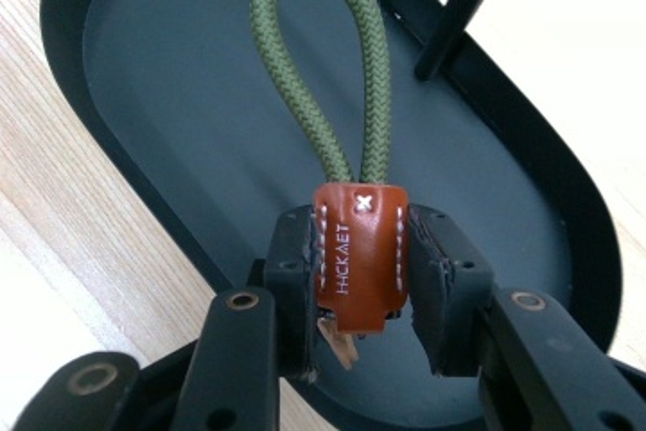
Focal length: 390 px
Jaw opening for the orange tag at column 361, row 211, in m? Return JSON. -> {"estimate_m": 0.019}
